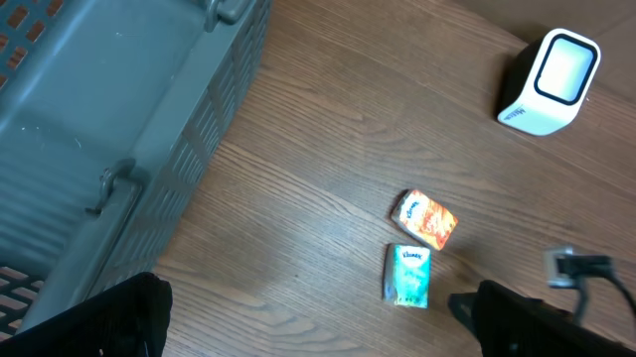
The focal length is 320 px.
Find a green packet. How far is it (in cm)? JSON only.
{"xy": [407, 263], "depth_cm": 40.7}
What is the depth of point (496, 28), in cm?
52.3
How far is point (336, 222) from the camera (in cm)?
43.0
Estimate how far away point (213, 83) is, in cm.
21.8
